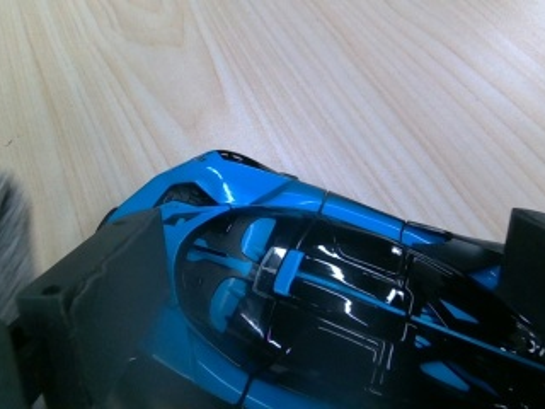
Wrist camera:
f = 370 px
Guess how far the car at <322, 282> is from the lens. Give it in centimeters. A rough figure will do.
Approx. 8 centimeters.

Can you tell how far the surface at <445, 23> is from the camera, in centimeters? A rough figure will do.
Approx. 18 centimeters.

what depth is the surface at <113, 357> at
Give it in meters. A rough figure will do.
Approx. 0.06 meters.

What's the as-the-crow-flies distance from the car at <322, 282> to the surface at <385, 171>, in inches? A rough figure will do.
Approx. 3 inches.

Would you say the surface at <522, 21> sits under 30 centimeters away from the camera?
Yes.

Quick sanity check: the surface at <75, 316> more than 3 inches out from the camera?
No.

